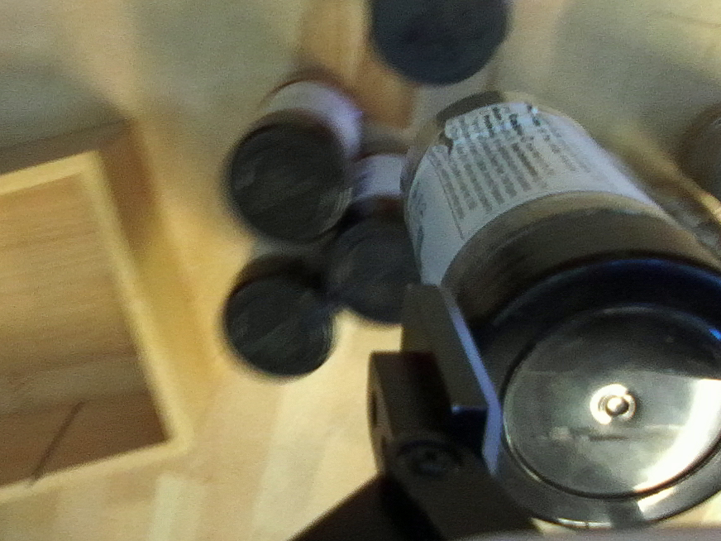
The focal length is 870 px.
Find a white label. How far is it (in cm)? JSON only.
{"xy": [519, 157], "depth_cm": 20.2}
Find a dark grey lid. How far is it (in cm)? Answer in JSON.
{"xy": [277, 308], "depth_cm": 31.6}
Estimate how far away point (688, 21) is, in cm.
35.6
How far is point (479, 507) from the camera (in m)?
0.103
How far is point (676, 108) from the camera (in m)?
0.370
